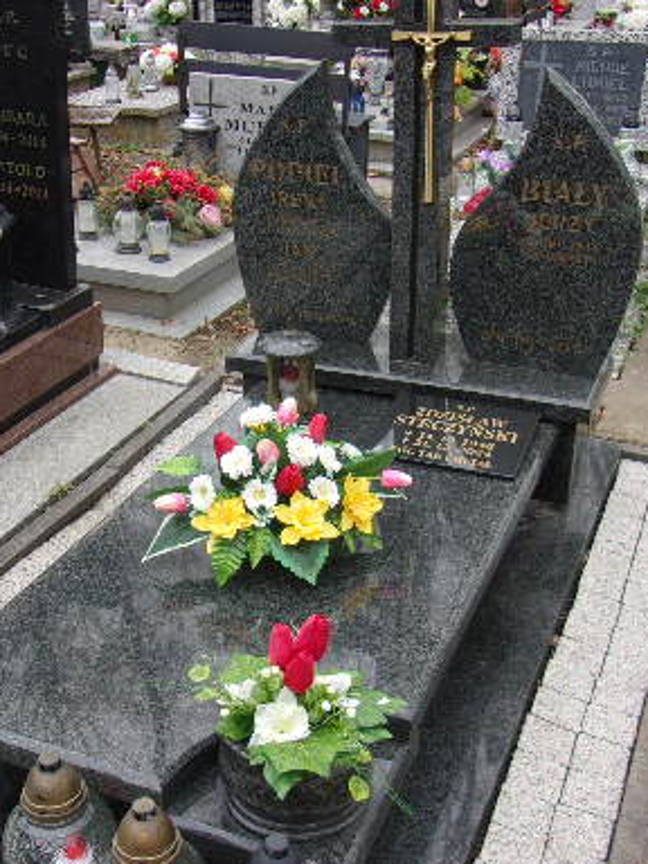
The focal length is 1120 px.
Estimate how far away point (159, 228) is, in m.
4.19
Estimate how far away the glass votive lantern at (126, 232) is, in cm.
456.4
